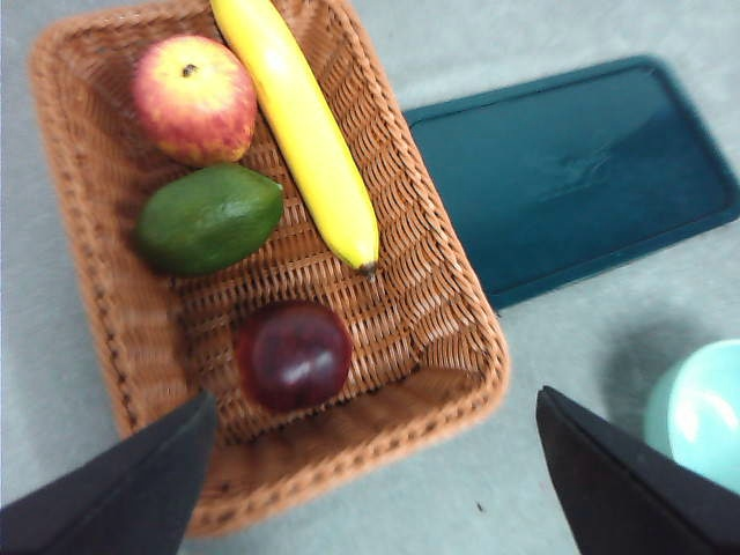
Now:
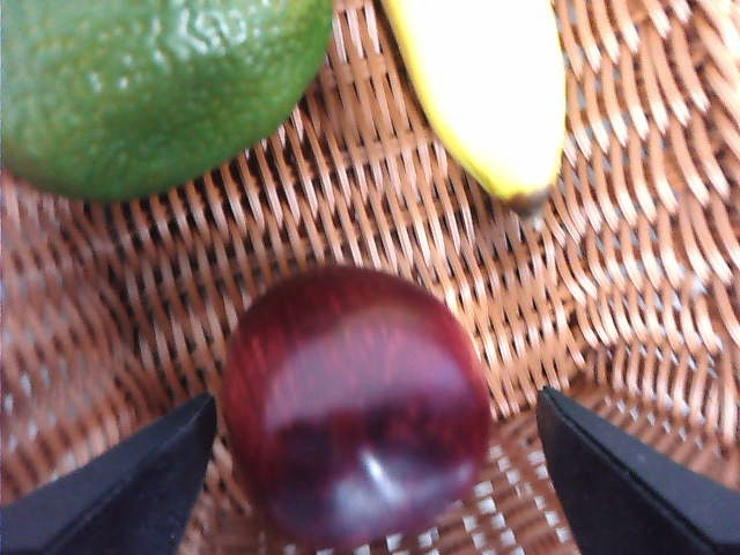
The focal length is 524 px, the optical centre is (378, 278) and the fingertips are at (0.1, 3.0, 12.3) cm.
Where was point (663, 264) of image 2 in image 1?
[434, 299]
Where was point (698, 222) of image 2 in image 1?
[439, 274]
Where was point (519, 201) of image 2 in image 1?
[363, 269]
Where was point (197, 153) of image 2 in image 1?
[228, 253]
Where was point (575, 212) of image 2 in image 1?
[400, 283]
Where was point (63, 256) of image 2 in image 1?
[162, 308]
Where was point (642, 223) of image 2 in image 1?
[423, 281]
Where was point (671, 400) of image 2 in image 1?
[449, 364]
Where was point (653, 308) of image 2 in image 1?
[436, 321]
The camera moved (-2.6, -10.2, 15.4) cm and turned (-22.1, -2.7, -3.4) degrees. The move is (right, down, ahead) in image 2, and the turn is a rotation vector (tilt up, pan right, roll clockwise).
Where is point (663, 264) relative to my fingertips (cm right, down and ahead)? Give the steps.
Same point in image 1: (434, 299)
Lens distortion: small
Corrected for the turn = (434, 299) rotated by (22.1, 2.7, 3.4) degrees = (469, 93)
Parallax in x = 469 - 663 = -194 px
Pixels from centre = 469 - 378 = 91 px
Depth = (focal length × move right - pixels from centre × move ahead) / parallax = (524 × (-2.6) - 91 × 15.4) / (-194) = (-1362.4 - 1401.4) / (-194) = -2763.8 / (-194) = 14.2 cm
Right of the camera = (x - centre x) × depth / focal length = (663 - 378) × 14.2 / 524 = 7.7 cm
Down from the camera = (y - centre y) × depth / focal length = (264 - 278) × 14.2 / 524 = -0.4 cm
From the fingertips = (right, down, depth) - fingertips = (7.7, -0.4, 14.2) - (0.1, 3.0, 12.3) = (7.6, -3.4, 1.9) cm
If I closed now, would that point be between the fingertips? no
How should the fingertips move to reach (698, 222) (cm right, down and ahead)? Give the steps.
Same point in image 1: (439, 274)
Lens distortion: small
Corrected for the turn = (439, 274) rotated by (22.1, 2.7, 3.4) degrees = (477, 65)
Parallax in x = 477 - 698 = -221 px
Pixels from centre = 477 - 378 = 99 px
Depth = (focal length × move right - pixels from centre × move ahead) / parallax = (524 × (-2.6) - 99 × 15.4) / (-221) = (-1362.4 - 1524.6) / (-221) = -2887 / (-221) = 13.1 cm
Right of the camera = (x - centre x) × depth / focal length = (698 - 378) × 13.1 / 524 = 8.0 cm
Down from the camera = (y - centre y) × depth / focal length = (222 - 278) × 13.1 / 524 = -1.4 cm
From the fingertips = (right, down, depth) - fingertips = (8.0, -1.4, 13.1) - (0.1, 3.0, 12.3) = (7.9, -4.4, 0.8) cm
If I closed now, would that point be between the fingertips? no
